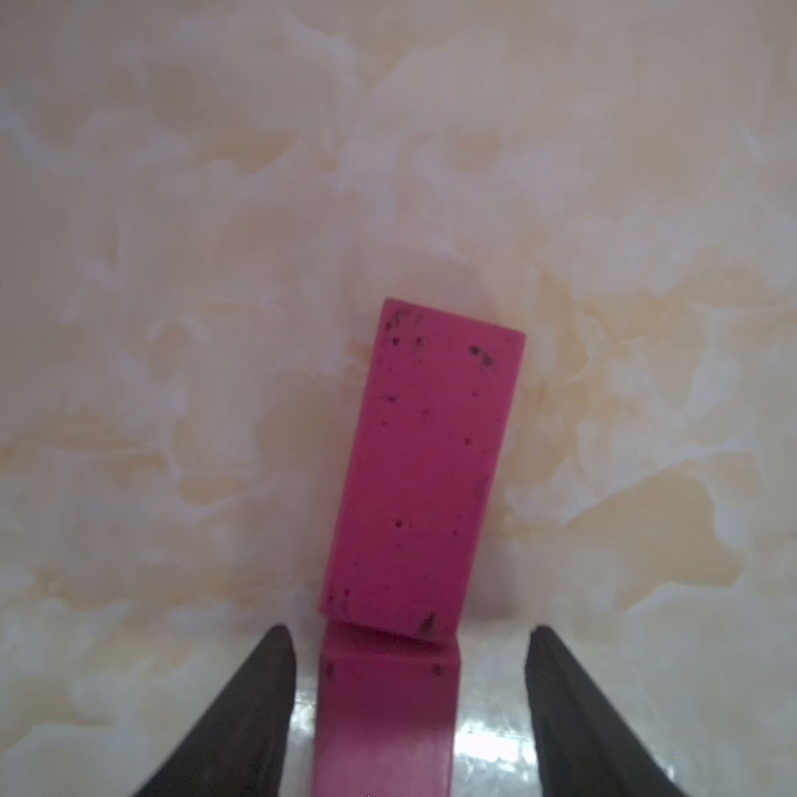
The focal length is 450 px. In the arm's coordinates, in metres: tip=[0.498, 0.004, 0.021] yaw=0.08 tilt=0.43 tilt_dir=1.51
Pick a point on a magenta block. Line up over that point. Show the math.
Magenta block: at (386, 716)
Spot straight below the gripper: (411, 648)
Error right in the picture ≈ -0.005 m
Error up in the picture ≈ -0.003 m
Picture right, in the arm's axes = (cos(yaw), sin(yaw)) = (cos(0.08), sin(0.08)) = (0.997, 0.080)
Picture up, in the arm's axes = (-sin(yaw), cos(yaw)) = (-0.080, 0.997)
Move = error right × picture right + error up × picture up = -0.005 × (0.997, 0.080) + (-0.003) × (-0.080, 0.997) = (-0.005, -0.003) m
New position = tip + move = (0.498, 0.004) + (-0.005, -0.003) = (0.493, 0.001) m
Length of the move = √((-0.005)² + (-0.003)²) = 0.006 m
Lined up to begin with (within 0.02 m)? 0.006 < 0.02, so yes
